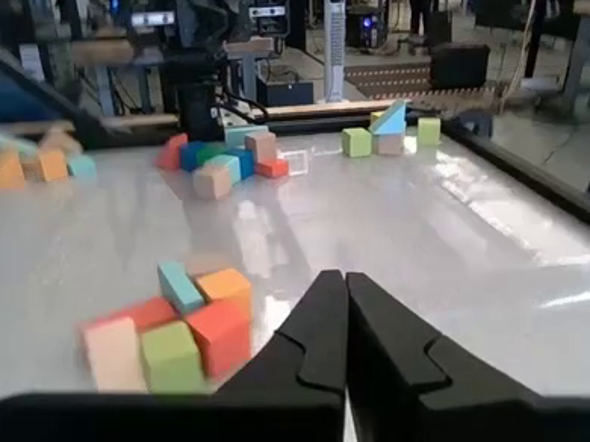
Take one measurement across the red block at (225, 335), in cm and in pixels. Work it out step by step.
Physical span ≈ 3.8 cm
Edges: (198, 345), (249, 327)
Span in the image = √((249 − 198)² + (345 − 327)²) = 54 px
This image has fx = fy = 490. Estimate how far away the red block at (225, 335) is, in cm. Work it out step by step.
Distance = focal length × physical span / span in the image = 490 × 3.8 / 54 = 34.5 cm
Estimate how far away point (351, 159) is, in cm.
70.6
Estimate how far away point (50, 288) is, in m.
0.43
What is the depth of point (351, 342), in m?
0.09
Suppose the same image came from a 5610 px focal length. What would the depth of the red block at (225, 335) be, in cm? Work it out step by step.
Distance = focal length × physical span / span in the image = 5610 × 3.8 / 54 = 394.8 cm
